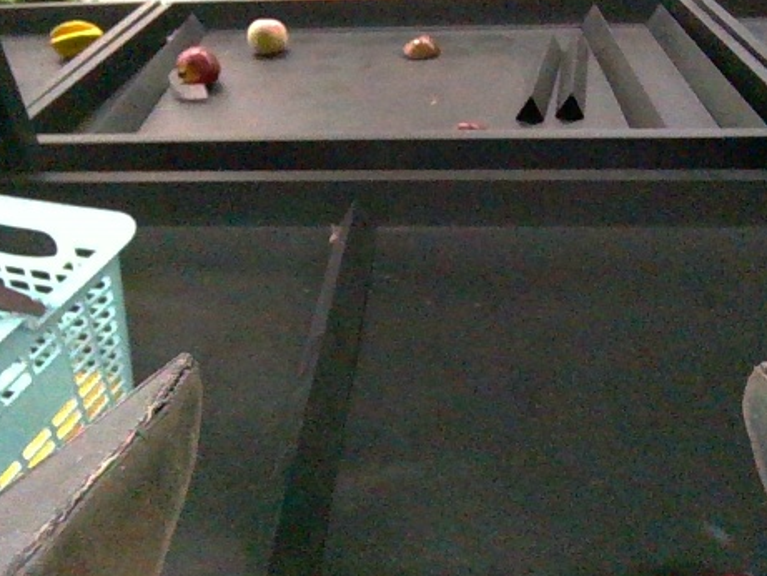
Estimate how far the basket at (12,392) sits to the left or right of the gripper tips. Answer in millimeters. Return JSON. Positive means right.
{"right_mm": -275}
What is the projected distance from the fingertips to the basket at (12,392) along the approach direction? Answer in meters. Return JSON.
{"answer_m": 0.245}
